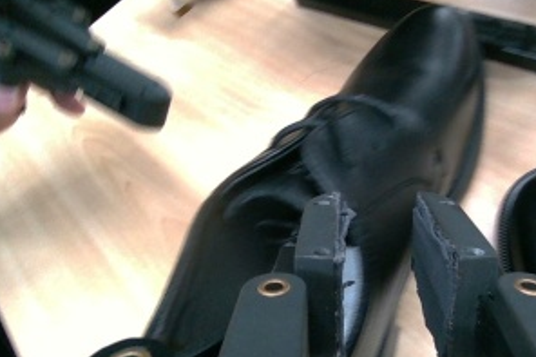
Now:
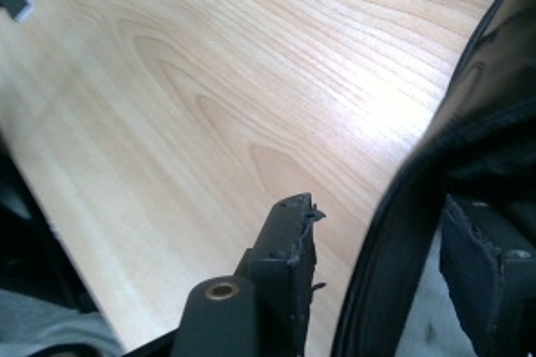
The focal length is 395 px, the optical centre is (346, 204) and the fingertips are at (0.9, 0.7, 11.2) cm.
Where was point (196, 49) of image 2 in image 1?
[129, 146]
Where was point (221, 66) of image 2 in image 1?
[147, 158]
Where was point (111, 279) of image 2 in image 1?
[36, 335]
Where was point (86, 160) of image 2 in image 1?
[29, 238]
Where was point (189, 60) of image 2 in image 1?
[122, 155]
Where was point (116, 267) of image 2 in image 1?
[43, 324]
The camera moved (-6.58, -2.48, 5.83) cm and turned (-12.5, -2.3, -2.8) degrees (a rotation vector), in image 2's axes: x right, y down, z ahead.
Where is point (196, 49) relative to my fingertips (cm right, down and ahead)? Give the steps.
Same point in image 1: (129, 146)
Lens distortion: small
With the camera's turn undone = (129, 146) rotated by (12.5, 2.3, 2.8) degrees = (142, 45)
Disparity in x = 142 - 196 = -54 px
Pixels from centre = 142 - 346 = -204 px
Depth = (focal length * move right - pixels from centre * move ahead) / disparity = (395 * (-6.58) - (-204) * 5.83) / (-54) = (-2599.1 - (-1189.32)) / (-54) = -1409.78 / (-54) = 26.1 cm
Right of the camera = (x - centre x) * depth / focal length = (196 - 346) * 26.1 / 395 = -9.9 cm
Down from the camera = (y - centre y) * depth / focal length = (49 - 204) * 26.1 / 395 = -10.2 cm
From the fingertips = (right, down, depth) - fingertips = (-9.9, -10.2, 26.1) - (0.9, 0.7, 11.2) = (-10.8, -10.9, 14.9) cm
Between the fingers? no
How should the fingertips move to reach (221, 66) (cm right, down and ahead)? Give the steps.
Same point in image 1: (147, 158)
Lens distortion: small
With the camera's turn undone = (147, 158) rotated by (12.5, 2.3, 2.8) degrees = (161, 59)
Disparity in x = 161 - 221 = -60 px
Pixels from centre = 161 - 346 = -185 px
Depth = (focal length * move right - pixels from centre * move ahead) / disparity = (395 * (-6.58) - (-185) * 5.83) / (-60) = (-2599.1 - (-1078.55)) / (-60) = -1520.55 / (-60) = 25.3 cm
Right of the camera = (x - centre x) * depth / focal length = (221 - 346) * 25.3 / 395 = -8.0 cm
Down from the camera = (y - centre y) * depth / focal length = (66 - 204) * 25.3 / 395 = -8.8 cm
From the fingertips = (right, down, depth) - fingertips = (-8.0, -8.8, 25.3) - (0.9, 0.7, 11.2) = (-8.9, -9.5, 14.1) cm
Between the fingers? no
